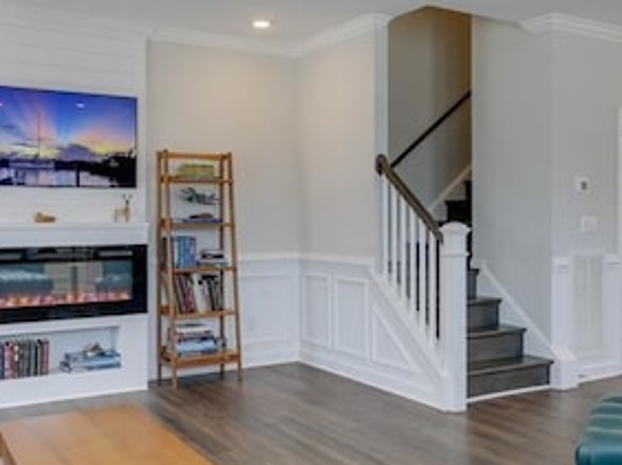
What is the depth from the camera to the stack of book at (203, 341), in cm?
564.1
